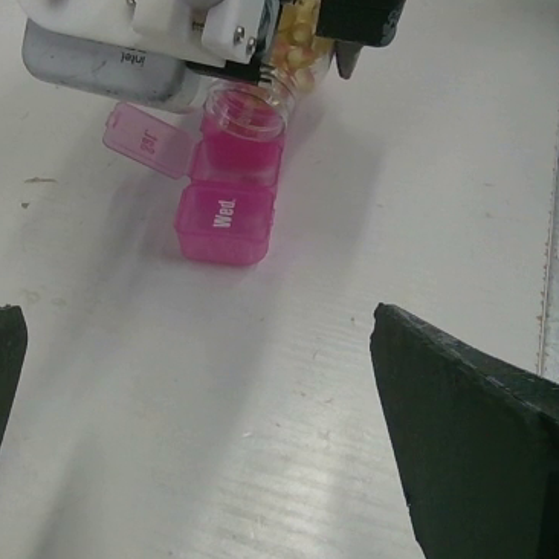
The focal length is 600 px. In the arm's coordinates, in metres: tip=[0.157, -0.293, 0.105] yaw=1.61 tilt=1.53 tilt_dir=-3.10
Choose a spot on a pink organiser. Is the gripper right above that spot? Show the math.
Pink organiser: pixel (225, 219)
Spot straight below the gripper: (193, 319)
Offset right in the image ≈ 0.006 m
Offset up in the image ≈ 0.083 m
Image right, in the arm's axes = (cos(yaw), sin(yaw)) = (cos(1.61), sin(1.61)) = (-0.039, 0.999)
Image up, in the arm's axes = (-sin(yaw), cos(yaw)) = (-0.999, -0.039)
Move = offset right × image right + offset up × image up = 0.006 × (-0.039, 0.999) + 0.083 × (-0.999, -0.039) = (-0.083, 0.003) m
Goal = tip + move = (0.157, -0.293) + (-0.083, 0.003) = (0.074, -0.290) m
Length of the move = √((-0.083)² + 0.003²) = 0.083 m
Lined up (within 0.02 m)? 0.083 ≥ 0.02, so no
